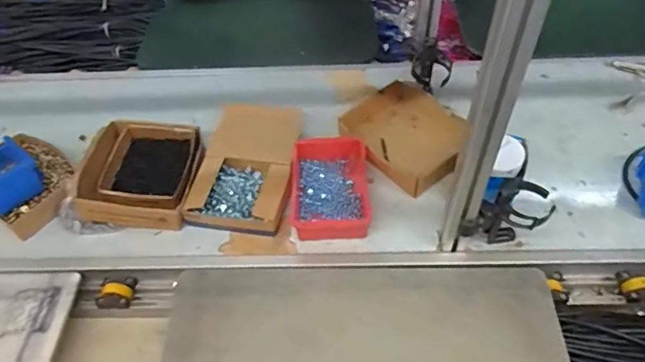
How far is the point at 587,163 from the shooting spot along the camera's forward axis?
3.000 feet

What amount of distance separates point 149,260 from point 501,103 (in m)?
0.632

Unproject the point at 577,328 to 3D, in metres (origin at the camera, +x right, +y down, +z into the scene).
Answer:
(0.417, 0.242, 0.796)

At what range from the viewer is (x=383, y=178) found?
903mm

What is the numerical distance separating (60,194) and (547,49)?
139.4 centimetres

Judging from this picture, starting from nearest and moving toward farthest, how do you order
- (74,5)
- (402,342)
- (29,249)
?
(402,342) < (29,249) < (74,5)

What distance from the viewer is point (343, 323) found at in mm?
751

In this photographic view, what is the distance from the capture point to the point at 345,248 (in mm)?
811

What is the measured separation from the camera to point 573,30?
146.0 centimetres

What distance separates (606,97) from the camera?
1.000 meters

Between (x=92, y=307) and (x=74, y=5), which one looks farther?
(x=74, y=5)

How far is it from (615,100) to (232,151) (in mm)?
779

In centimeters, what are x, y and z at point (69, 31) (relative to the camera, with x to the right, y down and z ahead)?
(-75.1, -44.4, 144.5)

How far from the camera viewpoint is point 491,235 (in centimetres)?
80.6

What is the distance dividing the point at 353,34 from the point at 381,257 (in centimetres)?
64.4

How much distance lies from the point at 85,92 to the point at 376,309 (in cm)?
88.9

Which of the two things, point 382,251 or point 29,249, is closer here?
point 382,251

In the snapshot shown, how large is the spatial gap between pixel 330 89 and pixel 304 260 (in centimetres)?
46.4

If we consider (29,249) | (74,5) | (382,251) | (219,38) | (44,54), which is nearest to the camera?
(382,251)

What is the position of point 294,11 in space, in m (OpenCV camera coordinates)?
(-0.072, -0.434, 1.251)

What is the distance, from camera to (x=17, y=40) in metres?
1.458

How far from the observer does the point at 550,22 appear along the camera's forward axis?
1.451 m

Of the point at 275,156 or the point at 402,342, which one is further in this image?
the point at 275,156
